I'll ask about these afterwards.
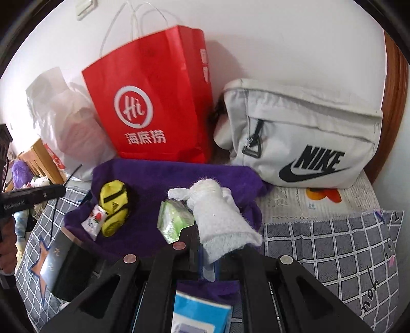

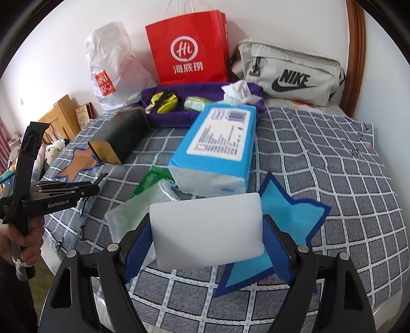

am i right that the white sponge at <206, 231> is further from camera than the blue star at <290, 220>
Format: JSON {"value": false}
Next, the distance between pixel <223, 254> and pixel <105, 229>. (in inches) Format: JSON {"value_in": 7.2}
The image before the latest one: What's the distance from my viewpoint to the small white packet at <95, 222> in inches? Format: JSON {"value_in": 9.2}
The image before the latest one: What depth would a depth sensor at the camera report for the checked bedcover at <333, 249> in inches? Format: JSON {"value_in": 6.6}
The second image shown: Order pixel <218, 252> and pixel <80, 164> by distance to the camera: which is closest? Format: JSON {"value": "pixel <218, 252>"}
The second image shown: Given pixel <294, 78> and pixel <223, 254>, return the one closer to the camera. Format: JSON {"value": "pixel <223, 254>"}
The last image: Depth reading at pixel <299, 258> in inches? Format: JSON {"value_in": 2.4}
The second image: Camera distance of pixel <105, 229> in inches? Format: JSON {"value_in": 7.2}
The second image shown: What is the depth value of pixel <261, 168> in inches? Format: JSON {"value_in": 8.8}
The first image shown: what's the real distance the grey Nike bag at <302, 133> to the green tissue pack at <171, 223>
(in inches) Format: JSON {"value_in": 8.8}
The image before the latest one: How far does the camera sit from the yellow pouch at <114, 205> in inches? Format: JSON {"value_in": 10.3}
